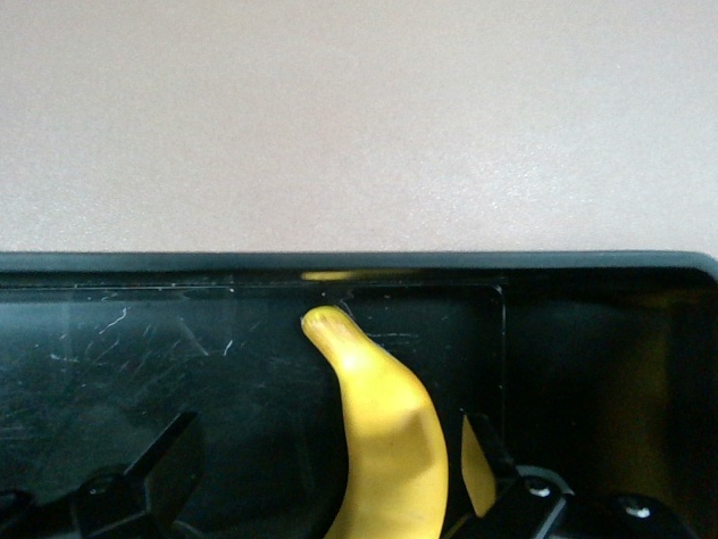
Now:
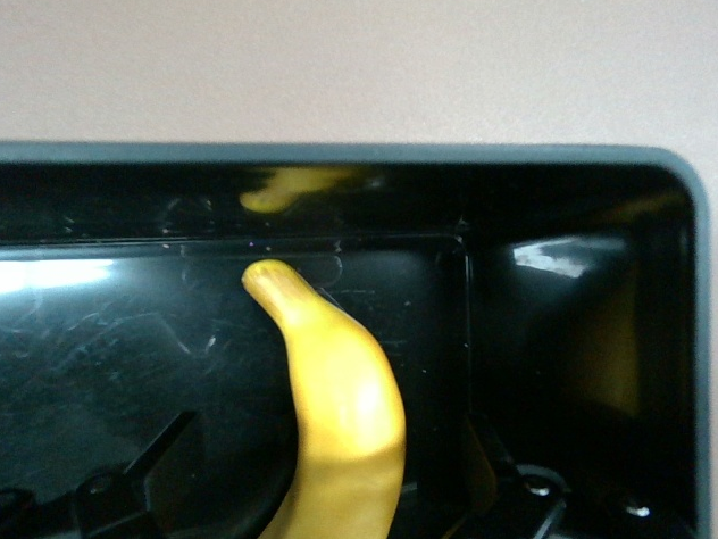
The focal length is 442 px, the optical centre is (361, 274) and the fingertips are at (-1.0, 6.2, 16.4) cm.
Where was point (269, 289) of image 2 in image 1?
[327, 334]
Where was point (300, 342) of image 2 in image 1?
[354, 383]
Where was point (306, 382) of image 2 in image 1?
[359, 416]
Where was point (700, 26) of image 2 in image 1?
out of view
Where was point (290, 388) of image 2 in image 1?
[342, 416]
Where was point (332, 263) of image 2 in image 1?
[381, 307]
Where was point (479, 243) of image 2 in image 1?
[517, 298]
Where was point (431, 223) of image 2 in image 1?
[474, 275]
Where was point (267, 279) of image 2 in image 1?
[325, 325]
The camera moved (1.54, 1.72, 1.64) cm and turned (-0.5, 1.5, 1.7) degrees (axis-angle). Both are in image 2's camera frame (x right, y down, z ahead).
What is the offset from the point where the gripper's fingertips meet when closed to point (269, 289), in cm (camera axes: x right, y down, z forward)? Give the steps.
Match in image 1: (327, 334)
Lens distortion: small
With the camera's turn undone = (327, 334) rotated by (0.5, -1.5, -1.7) degrees = (317, 331)
Disparity in x = 317 - 269 = 48 px
Pixels from centre = 317 - 361 = -44 px
Depth = (focal length * move right - pixels from centre * move ahead) / disparity = (442 * 1.54 - (-44) * 1.64) / 48 = (680.68 - (-72.16)) / 48 = 752.84 / 48 = 15.7 cm
Right of the camera = (x - centre x) * depth / focal length = (269 - 361) * 15.7 / 442 = -3.3 cm
Down from the camera = (y - centre y) * depth / focal length = (289 - 274) * 15.7 / 442 = 0.5 cm
From the fingertips = (right, down, depth) - fingertips = (-3.3, 0.5, 15.7) - (-1.0, 6.2, 16.4) = (-2.3, -5.7, -0.7) cm
Between the fingers? no
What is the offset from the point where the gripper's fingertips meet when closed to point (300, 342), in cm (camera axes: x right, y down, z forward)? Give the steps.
Match in image 1: (354, 383)
Lens distortion: small
With the camera's turn undone = (354, 383) rotated by (0.5, -1.5, -1.7) degrees = (346, 379)
Disparity in x = 346 - 300 = 46 px
Pixels from centre = 346 - 361 = -15 px
Depth = (focal length * move right - pixels from centre * move ahead) / disparity = (442 * 1.54 - (-15) * 1.64) / 46 = (680.68 - (-24.6)) / 46 = 705.28 / 46 = 15.3 cm
Right of the camera = (x - centre x) * depth / focal length = (300 - 361) * 15.3 / 442 = -2.1 cm
Down from the camera = (y - centre y) * depth / focal length = (342 - 274) * 15.3 / 442 = 2.4 cm
From the fingertips = (right, down, depth) - fingertips = (-2.1, 2.4, 15.3) - (-1.0, 6.2, 16.4) = (-1.1, -3.8, -1.1) cm
Between the fingers? no
